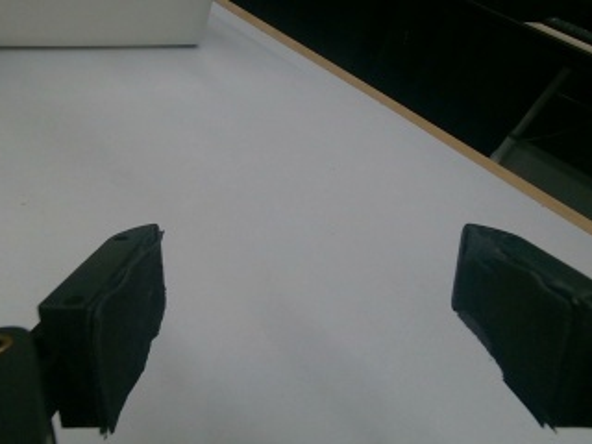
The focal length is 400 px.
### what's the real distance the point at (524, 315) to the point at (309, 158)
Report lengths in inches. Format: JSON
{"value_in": 10.2}

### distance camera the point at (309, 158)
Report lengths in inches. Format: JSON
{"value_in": 12.7}

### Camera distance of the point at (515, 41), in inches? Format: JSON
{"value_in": 39.2}

